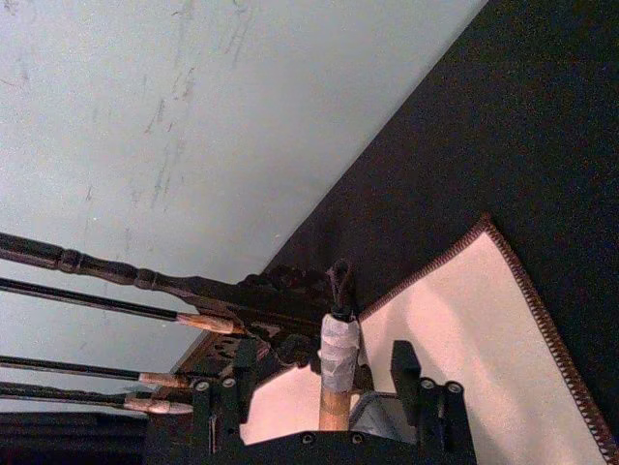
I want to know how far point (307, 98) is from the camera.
Depth: 12.9 inches.
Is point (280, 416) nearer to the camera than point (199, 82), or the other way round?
Point (199, 82) is closer.
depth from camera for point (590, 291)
6.6 inches.
